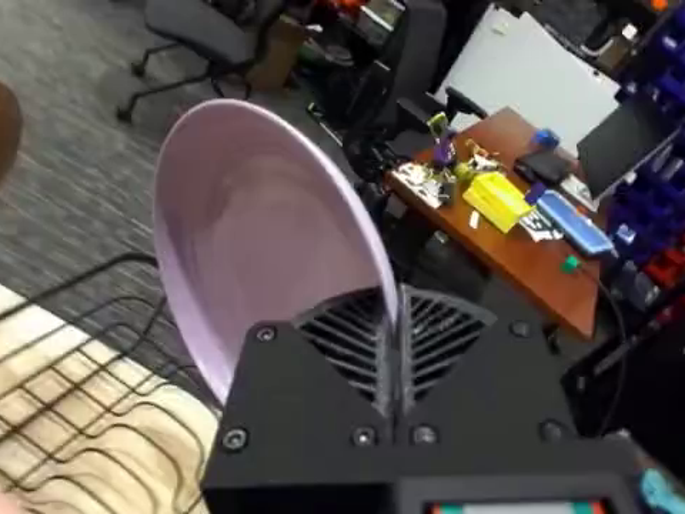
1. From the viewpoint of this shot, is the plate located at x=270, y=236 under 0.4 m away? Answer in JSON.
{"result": true}
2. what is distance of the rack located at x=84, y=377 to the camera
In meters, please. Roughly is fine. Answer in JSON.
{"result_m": 0.5}
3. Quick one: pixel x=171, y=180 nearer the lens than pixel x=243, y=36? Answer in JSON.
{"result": true}
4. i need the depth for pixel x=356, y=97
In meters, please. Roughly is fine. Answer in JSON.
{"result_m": 3.3}
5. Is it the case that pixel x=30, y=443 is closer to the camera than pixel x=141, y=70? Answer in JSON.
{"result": true}
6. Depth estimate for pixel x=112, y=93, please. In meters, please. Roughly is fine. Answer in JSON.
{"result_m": 2.5}
